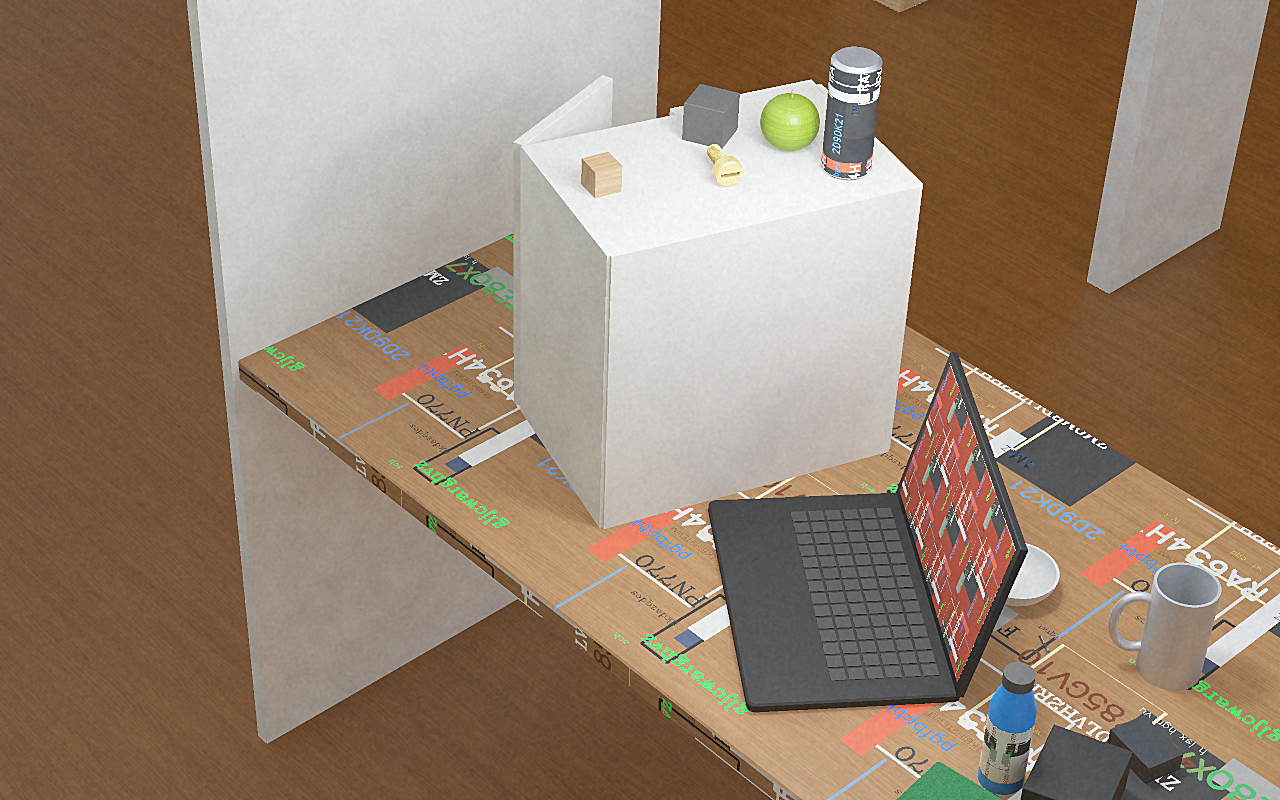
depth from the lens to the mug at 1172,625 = 2.3 meters
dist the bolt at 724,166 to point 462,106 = 0.5 meters
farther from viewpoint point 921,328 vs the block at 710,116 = point 921,328
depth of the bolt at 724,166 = 2.4 meters
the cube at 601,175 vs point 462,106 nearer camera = the cube at 601,175
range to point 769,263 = 2.4 meters
